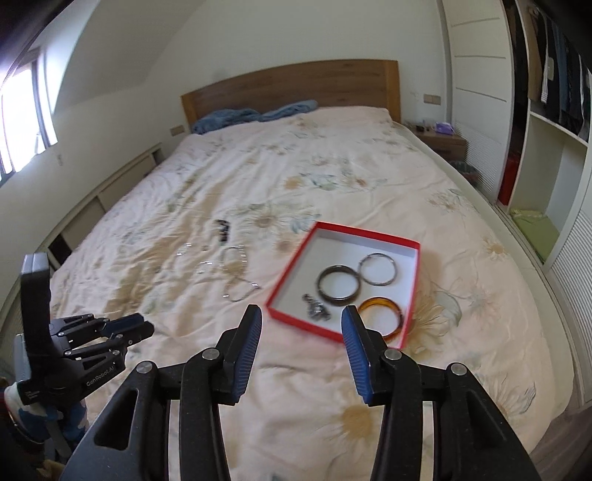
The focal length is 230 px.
Of pixel (x=263, y=217) and pixel (x=239, y=202), the lower depth value goes to pixel (x=263, y=217).
The range from the camera to pixel (x=261, y=446) is 7.6 inches.
Of pixel (x=411, y=106) and pixel (x=336, y=379), the one nearer the lens is pixel (x=336, y=379).
From where the picture was taken, pixel (x=220, y=188) is about 28.4 inches away.
Pixel (x=144, y=88) is at a depth of 55.6 inches.
